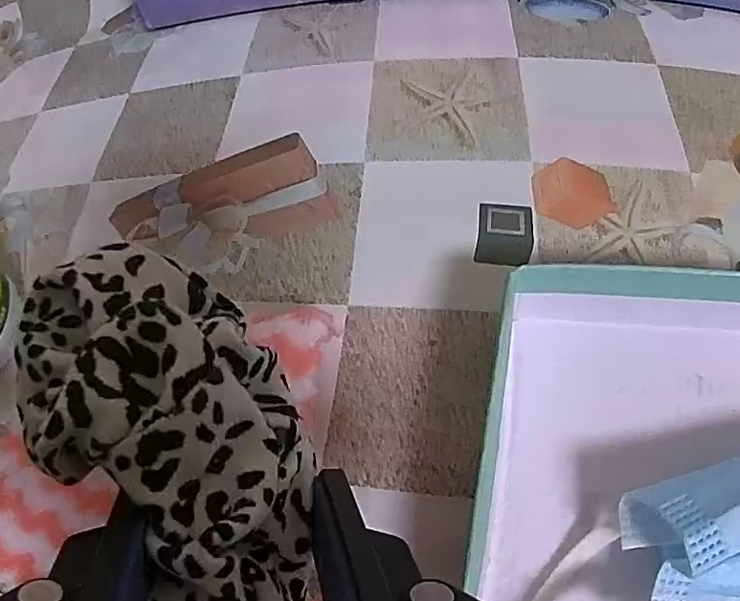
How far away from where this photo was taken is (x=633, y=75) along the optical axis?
23.0 cm

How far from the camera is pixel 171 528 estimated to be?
0.095 metres

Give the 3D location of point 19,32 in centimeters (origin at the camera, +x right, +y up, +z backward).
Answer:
(-24.6, 20.7, -34.6)

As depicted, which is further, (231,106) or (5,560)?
(231,106)

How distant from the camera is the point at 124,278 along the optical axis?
10.7 centimetres

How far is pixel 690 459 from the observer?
0.158 m

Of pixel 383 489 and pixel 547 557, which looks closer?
pixel 547 557

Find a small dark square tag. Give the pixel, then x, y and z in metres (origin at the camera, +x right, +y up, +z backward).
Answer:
(502,231), at (0.048, 0.025, -0.207)

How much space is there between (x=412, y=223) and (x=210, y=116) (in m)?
0.116

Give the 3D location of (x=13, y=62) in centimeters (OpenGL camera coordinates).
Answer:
(-24.0, 17.5, -33.5)

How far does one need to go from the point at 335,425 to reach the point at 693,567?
0.117m

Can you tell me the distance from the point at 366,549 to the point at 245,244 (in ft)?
0.503

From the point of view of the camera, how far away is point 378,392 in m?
0.188

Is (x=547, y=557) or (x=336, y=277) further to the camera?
(x=336, y=277)

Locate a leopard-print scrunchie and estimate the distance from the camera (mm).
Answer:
(160, 410), 95 mm

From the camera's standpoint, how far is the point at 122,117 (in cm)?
27.4

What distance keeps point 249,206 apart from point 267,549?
0.505 ft

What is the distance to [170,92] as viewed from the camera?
0.904 feet

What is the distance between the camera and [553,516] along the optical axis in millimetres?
158
